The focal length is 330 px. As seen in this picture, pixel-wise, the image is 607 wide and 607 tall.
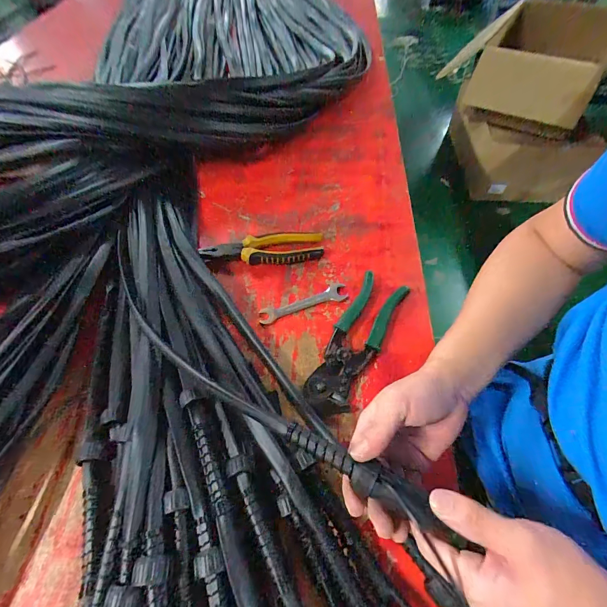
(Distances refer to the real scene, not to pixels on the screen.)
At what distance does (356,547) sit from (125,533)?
21.3cm

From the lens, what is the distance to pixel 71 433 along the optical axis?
39.5 cm

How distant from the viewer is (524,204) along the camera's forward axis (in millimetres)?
1664

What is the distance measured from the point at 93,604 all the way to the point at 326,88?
2.882 feet

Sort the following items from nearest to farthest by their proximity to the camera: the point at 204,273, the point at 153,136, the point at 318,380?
the point at 318,380
the point at 204,273
the point at 153,136

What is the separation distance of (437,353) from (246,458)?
224 millimetres

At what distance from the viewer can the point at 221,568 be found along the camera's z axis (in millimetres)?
282

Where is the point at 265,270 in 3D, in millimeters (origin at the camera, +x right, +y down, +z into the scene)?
(-60, -52, 524)

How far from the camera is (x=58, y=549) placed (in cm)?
33.2

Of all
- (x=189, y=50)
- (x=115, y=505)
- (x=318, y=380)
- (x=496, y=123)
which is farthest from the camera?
(x=496, y=123)

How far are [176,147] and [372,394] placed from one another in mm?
546

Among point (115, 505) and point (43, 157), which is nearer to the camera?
point (115, 505)

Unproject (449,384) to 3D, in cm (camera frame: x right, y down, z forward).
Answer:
(14.3, 8.0, 32.4)

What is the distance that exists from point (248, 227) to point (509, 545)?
52.1 cm

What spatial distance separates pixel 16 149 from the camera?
0.601 m

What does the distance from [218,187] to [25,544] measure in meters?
0.576

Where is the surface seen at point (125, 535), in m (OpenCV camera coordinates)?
(-0.159, 0.208, 0.297)

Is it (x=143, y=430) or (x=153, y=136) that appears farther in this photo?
(x=153, y=136)

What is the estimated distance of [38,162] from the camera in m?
0.604

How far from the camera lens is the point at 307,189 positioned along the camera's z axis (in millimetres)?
624

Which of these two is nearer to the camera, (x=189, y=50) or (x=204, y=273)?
(x=204, y=273)

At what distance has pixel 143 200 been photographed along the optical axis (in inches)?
21.68

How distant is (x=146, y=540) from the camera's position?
0.291 m
